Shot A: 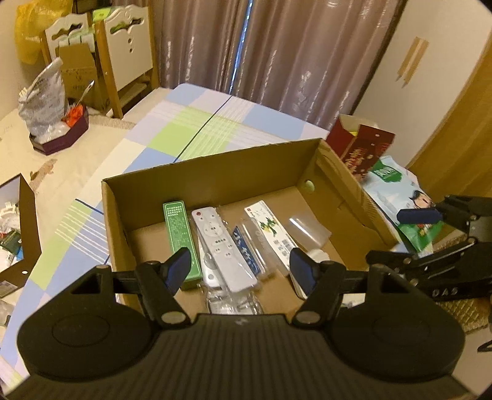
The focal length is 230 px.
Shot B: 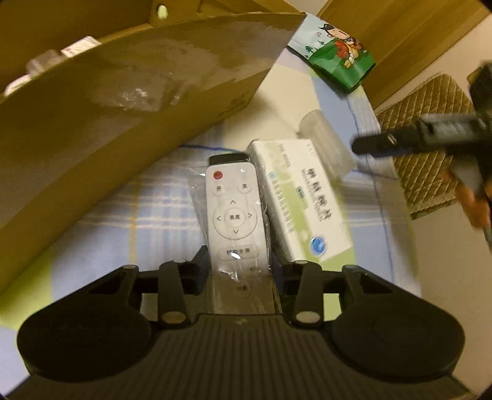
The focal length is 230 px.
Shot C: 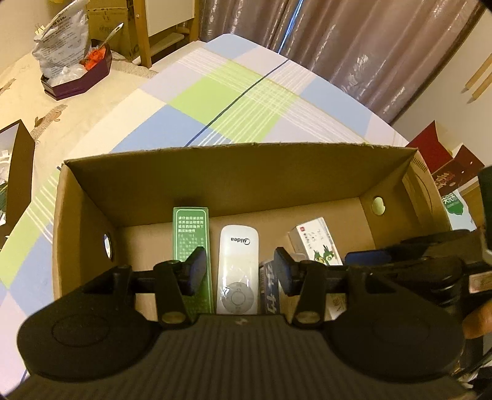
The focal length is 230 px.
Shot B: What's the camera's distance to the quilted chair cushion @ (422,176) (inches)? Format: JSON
{"result_in": 22.4}

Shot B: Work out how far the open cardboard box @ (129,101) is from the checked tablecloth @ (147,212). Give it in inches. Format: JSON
{"result_in": 3.8}

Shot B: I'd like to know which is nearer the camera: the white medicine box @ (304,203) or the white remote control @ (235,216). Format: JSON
{"result": "white remote control"}

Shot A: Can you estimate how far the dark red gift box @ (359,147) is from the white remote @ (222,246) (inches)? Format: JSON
{"result_in": 11.7}

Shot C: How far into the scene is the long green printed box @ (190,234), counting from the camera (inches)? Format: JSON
{"result_in": 7.2}

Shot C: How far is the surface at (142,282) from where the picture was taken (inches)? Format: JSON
{"result_in": 3.5}

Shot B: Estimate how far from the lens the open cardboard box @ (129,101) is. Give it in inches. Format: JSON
{"result_in": 3.6}

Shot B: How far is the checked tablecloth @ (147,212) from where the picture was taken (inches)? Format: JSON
{"result_in": 6.5}

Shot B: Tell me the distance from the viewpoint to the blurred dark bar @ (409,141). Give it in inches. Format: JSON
{"result_in": 5.2}

